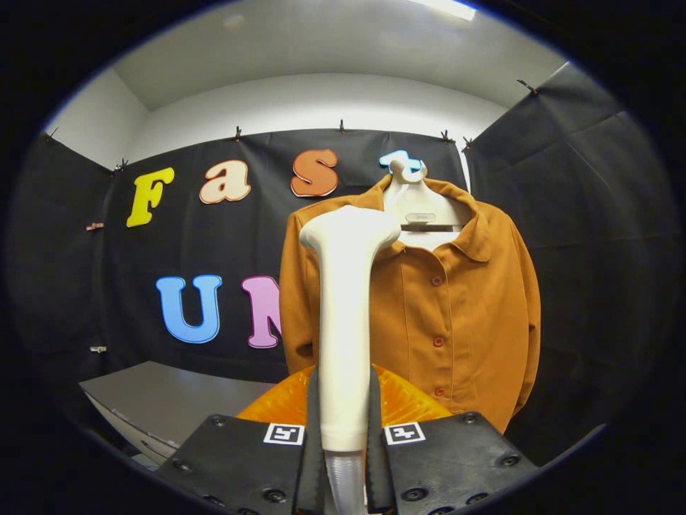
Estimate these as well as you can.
how far away is the spot at (264, 241) from the camera in this shot
=> 87.9cm.
How far is the spot at (380, 363) from me, looking through this camera?
=> 29.3cm.
Is the spot at (466, 113) or the spot at (342, 405) the nearer one?
=> The spot at (342, 405).
